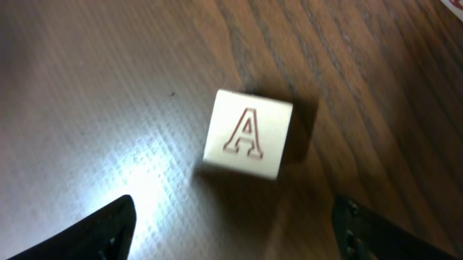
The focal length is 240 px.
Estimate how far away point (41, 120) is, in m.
0.14
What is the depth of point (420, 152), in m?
0.11
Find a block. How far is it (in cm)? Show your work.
Location: (251, 118)
Opposite edges: (210, 125), (285, 142)
Apparent size = √((285 − 210)² + (142 − 125)²) = 77 px
True size ≈ 3.0 cm
Depth = focal length × true size / apparent size = 240 × 3.0 / 77 = 9.4 cm
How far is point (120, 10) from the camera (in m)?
0.13
